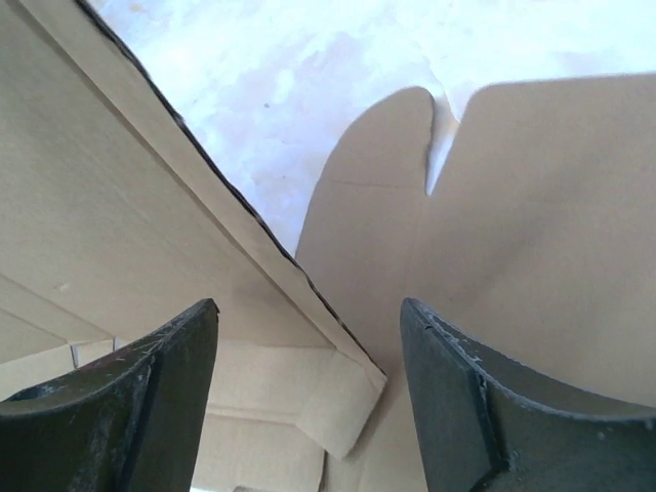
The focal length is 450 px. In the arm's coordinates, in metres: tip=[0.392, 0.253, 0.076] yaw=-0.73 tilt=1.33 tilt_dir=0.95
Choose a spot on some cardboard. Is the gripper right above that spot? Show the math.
Cardboard: at (572, 248)
Spot straight below the gripper: (358, 343)
Error right in the image ≈ 0.090 m
Error up in the image ≈ 0.030 m
Image right, in the arm's axes = (cos(yaw), sin(yaw)) = (cos(-0.73), sin(-0.73)) = (0.745, -0.667)
Image up, in the arm's axes = (-sin(yaw), cos(yaw)) = (0.667, 0.745)
Move = error right · image right + error up · image up = 0.090 · (0.745, -0.667) + 0.030 · (0.667, 0.745) = (0.087, -0.038) m
New position = tip + move = (0.392, 0.253) + (0.087, -0.038) = (0.479, 0.215) m
Distance to move = √(0.087² + (-0.038)²) = 0.095 m
Lined up (within 0.02 m)? 0.095 ≥ 0.02, so no
